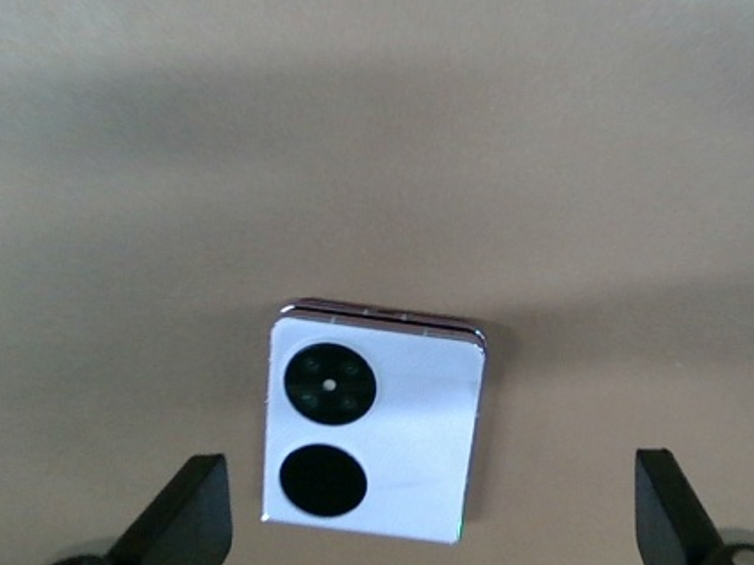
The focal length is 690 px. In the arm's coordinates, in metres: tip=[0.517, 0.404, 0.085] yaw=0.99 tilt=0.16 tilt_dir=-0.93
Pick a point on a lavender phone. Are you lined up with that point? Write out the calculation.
Lavender phone: pixel (375, 419)
Spot straight below the gripper: (455, 339)
Error right in the image ≈ -0.028 m
Error up in the image ≈ -0.029 m
Image right, in the arm's axes = (cos(yaw), sin(yaw)) = (cos(0.99), sin(0.99)) = (0.549, 0.836)
Image up, in the arm's axes = (-sin(yaw), cos(yaw)) = (-0.836, 0.549)
Move = error right * image right + error up * image up = -0.028 * (0.549, 0.836) + (-0.029) * (-0.836, 0.549) = (0.009, -0.039) m
Goal = tip + move = (0.517, 0.404) + (0.009, -0.039) = (0.526, 0.365) m
Distance to move = sqrt(0.009^2 + (-0.039)^2) = 0.040 m
Lined up (within 0.02 m)? 0.040 >= 0.02, so no
